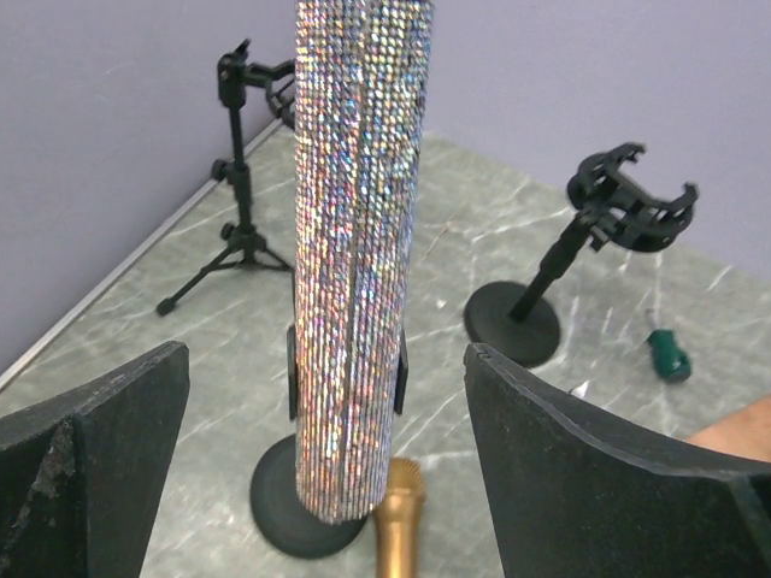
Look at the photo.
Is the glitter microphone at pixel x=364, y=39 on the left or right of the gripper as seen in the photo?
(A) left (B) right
B
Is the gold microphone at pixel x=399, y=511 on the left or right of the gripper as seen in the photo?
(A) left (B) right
B
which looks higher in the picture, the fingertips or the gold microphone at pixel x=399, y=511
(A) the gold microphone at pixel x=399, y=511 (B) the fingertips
B
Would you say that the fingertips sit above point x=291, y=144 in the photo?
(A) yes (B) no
B
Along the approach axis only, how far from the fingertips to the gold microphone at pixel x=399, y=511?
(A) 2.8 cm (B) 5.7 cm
B
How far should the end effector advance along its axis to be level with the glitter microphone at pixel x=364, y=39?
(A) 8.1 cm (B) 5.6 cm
B
